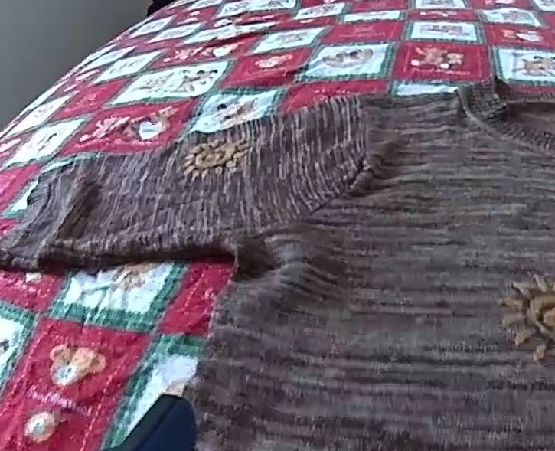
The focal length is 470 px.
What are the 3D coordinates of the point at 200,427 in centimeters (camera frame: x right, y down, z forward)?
(-3.6, 8.3, 18.3)

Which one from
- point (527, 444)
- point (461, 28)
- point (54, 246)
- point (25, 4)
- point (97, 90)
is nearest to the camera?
point (527, 444)

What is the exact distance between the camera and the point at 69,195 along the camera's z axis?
35.7 cm

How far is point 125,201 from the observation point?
0.347 metres

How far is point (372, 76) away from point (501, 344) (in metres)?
0.308

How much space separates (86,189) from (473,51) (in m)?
0.392

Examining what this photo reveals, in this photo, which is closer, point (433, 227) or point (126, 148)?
point (433, 227)

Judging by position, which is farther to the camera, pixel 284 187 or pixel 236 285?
pixel 284 187

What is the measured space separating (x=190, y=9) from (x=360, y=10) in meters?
0.394

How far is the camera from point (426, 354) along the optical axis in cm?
18.7

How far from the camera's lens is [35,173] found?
1.459 feet

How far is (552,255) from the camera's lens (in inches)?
8.35

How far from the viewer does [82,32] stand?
166.3cm

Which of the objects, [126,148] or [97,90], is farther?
[97,90]

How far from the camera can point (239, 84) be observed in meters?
0.462

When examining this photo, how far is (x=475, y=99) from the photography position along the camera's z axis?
341 mm

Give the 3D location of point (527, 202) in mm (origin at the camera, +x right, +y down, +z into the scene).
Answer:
(146, -16, 248)

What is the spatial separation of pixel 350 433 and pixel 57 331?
0.188 m

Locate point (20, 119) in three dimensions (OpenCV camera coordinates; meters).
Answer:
(-0.400, -0.163, 0.627)

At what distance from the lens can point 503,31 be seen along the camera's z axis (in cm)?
48.0

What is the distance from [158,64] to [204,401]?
0.523m

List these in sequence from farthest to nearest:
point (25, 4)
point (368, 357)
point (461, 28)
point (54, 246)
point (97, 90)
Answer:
1. point (25, 4)
2. point (97, 90)
3. point (461, 28)
4. point (54, 246)
5. point (368, 357)

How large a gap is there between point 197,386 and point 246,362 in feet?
0.081
